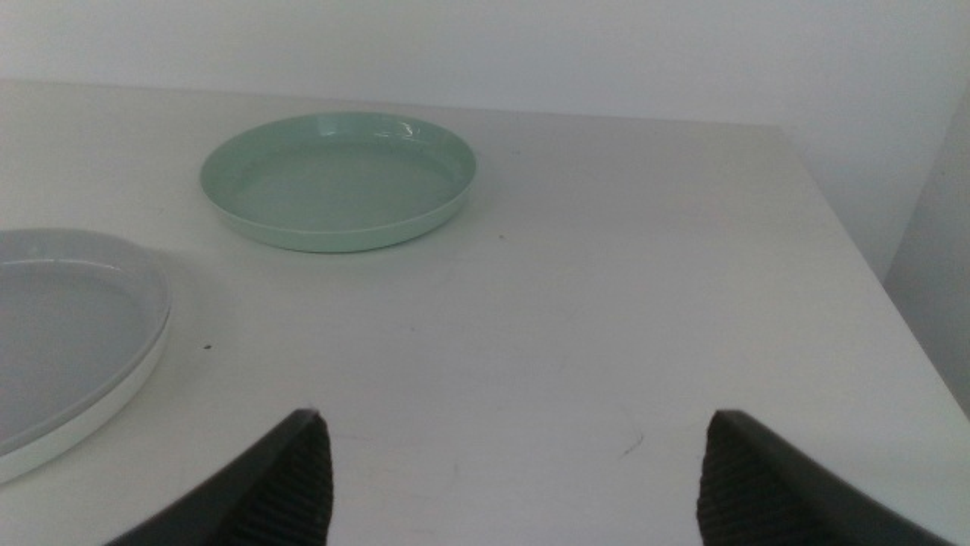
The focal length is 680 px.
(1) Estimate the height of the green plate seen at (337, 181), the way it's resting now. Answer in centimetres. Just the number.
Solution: 2.0
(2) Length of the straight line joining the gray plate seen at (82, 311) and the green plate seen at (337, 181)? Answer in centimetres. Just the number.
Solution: 18.6
